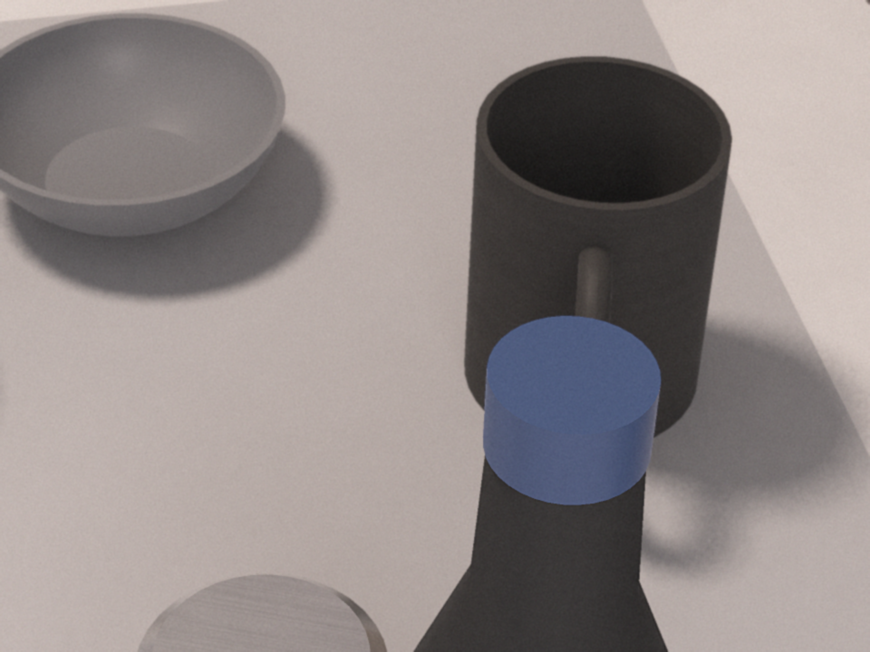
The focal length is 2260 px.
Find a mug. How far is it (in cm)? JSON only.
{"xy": [594, 246], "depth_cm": 64.8}
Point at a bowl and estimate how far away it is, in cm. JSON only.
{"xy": [133, 121], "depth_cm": 81.5}
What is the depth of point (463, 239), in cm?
77.9
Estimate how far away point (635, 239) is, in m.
0.65
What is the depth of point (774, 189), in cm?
80.6
